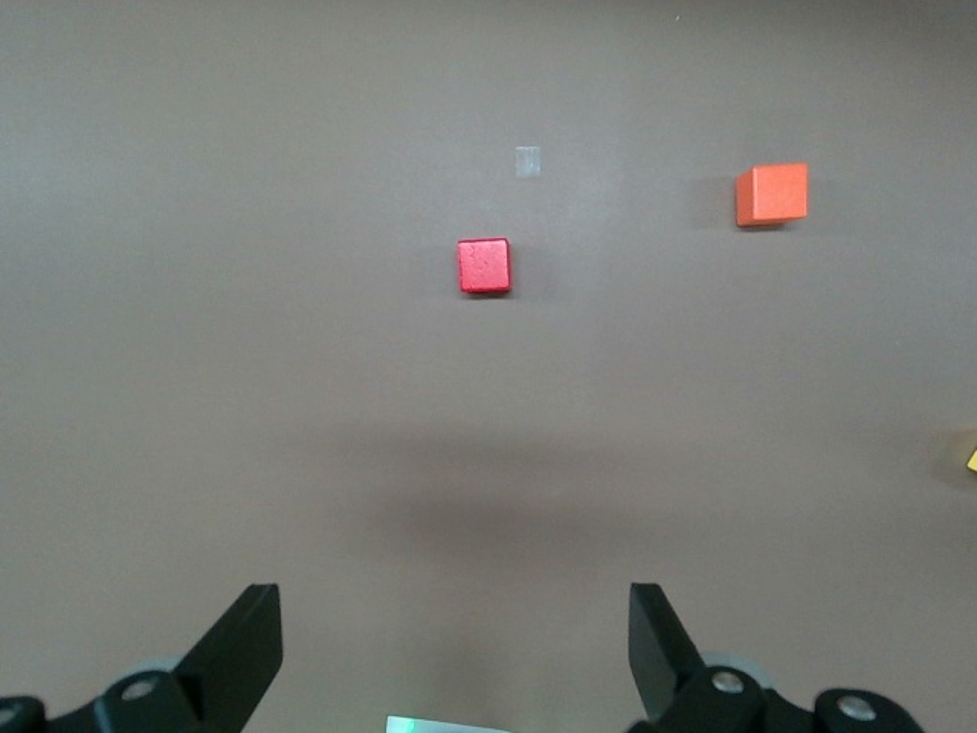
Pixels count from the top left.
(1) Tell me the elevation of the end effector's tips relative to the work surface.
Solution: 46.9 cm
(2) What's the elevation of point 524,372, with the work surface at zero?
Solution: 0.0 cm
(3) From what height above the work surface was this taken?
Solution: 62.3 cm
